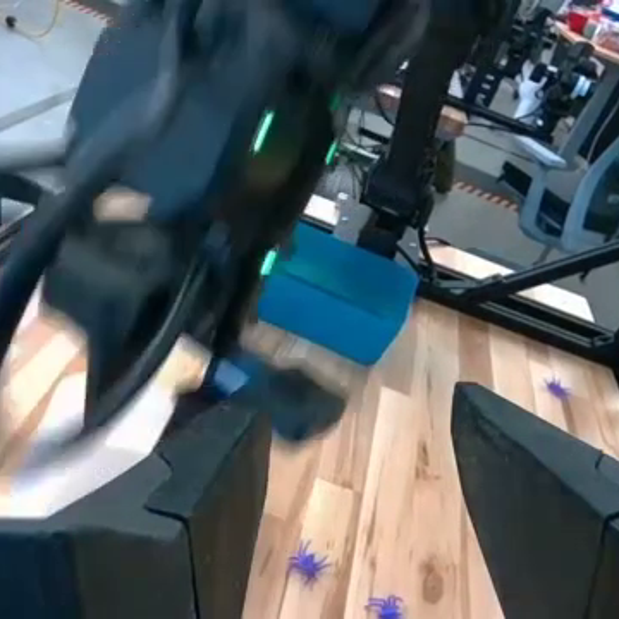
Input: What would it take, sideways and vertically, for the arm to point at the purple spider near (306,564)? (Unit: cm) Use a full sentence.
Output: The end effector points straight at the purple spider near (306,564) after shifting 1.8 cm left and 25.9 cm down.
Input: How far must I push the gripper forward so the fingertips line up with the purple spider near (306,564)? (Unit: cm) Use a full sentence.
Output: The fingertips would draw level with the purple spider near (306,564) after a forward move of 22.6 cm.
